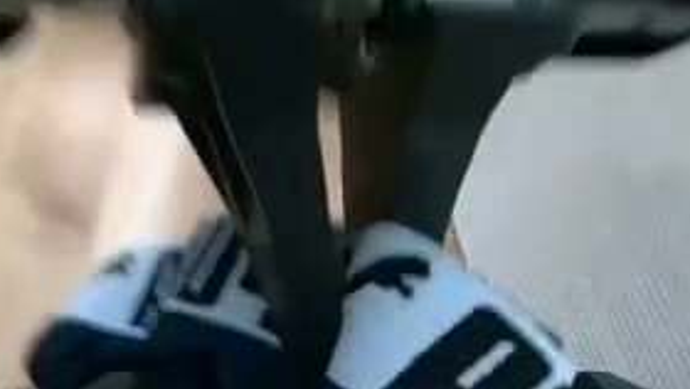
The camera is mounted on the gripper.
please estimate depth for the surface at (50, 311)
31.0 cm
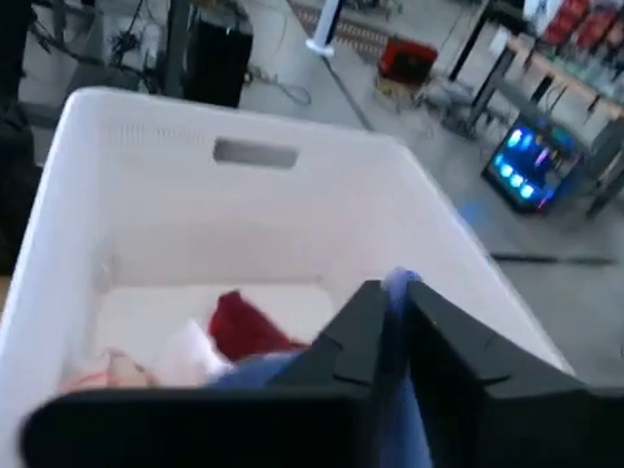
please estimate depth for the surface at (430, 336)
7.7 cm
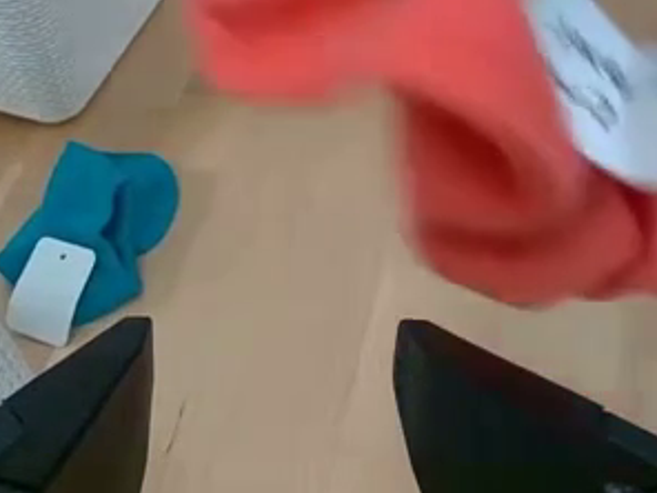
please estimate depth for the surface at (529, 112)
10.7 cm
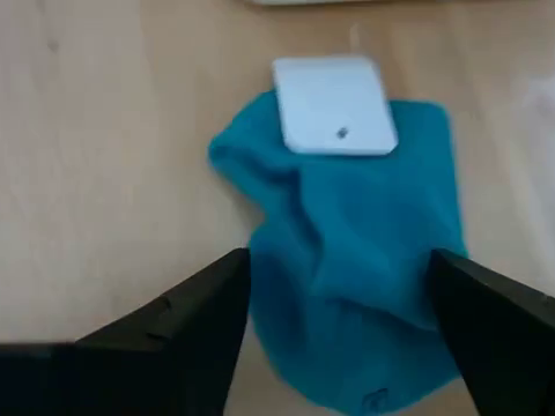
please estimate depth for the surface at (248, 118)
11.9 cm
